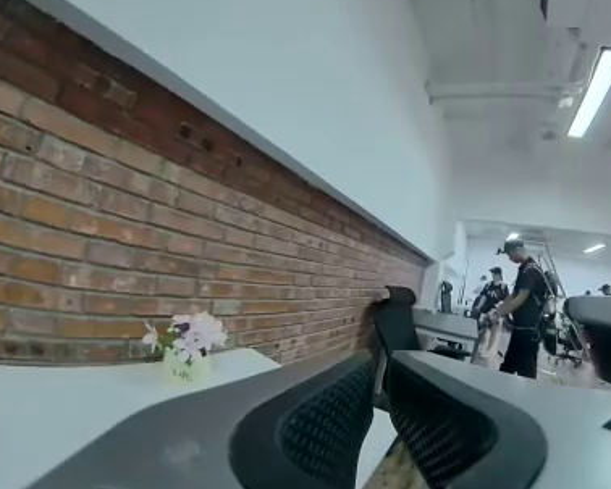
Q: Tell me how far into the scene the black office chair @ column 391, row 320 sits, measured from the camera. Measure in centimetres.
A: 160.5 cm
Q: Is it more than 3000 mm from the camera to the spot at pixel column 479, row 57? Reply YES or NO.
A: NO
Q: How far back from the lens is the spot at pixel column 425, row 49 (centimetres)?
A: 167.1 cm
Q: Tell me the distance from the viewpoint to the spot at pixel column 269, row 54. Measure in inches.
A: 24.2 in
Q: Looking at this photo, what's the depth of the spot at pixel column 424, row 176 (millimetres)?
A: 1949 mm
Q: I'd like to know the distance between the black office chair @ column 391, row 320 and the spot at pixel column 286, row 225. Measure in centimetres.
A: 109.2 cm
